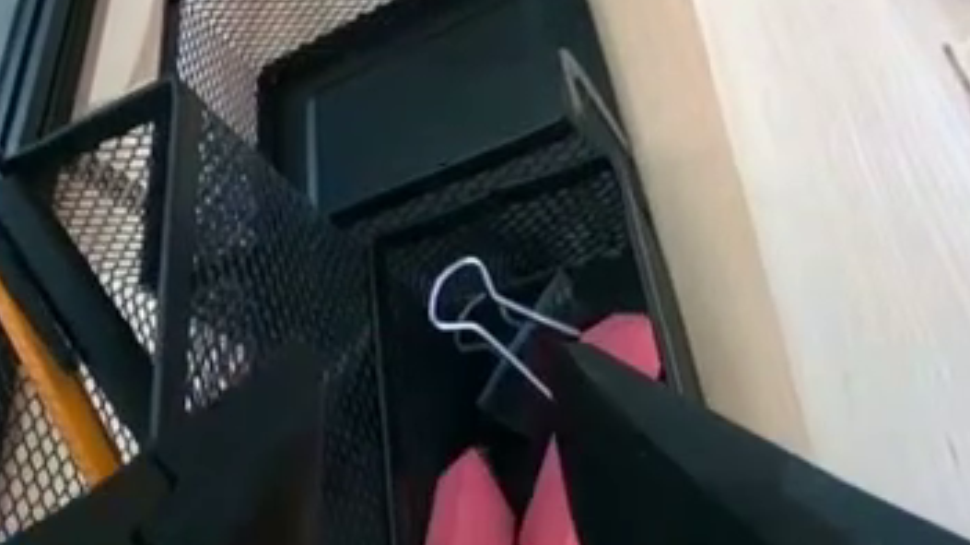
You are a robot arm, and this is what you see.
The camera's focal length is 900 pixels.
Straight-line range from the fingertips to the organizer at column 413, row 139: fourteen centimetres.
